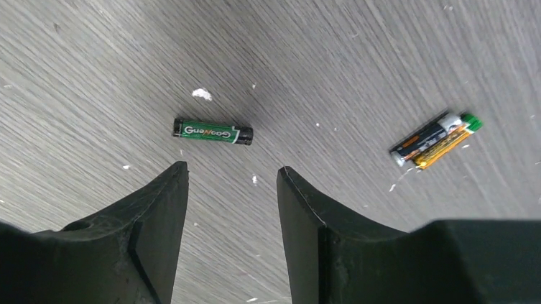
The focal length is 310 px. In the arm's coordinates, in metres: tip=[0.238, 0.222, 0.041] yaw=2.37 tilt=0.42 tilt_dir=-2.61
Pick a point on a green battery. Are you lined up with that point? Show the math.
Green battery: pixel (188, 129)
Going straight down, the gripper lands at: (227, 143)
Offset right in the picture ≈ -0.021 m
Offset up in the picture ≈ 0.009 m
Picture right, in the arm's axes = (cos(yaw), sin(yaw)) = (cos(2.37), sin(2.37)) = (-0.717, 0.697)
Picture up, in the arm's axes = (-sin(yaw), cos(yaw)) = (-0.697, -0.717)
Move = offset right × picture right + offset up × picture up = -0.021 × (-0.717, 0.697) + 0.009 × (-0.697, -0.717) = (0.009, -0.021) m
New position = tip + move = (0.238, 0.222) + (0.009, -0.021) = (0.247, 0.201) m
Distance to move = √(0.009² + (-0.021)²) = 0.023 m
Lined up (within 0.02 m)? 0.023 ≥ 0.02, so no
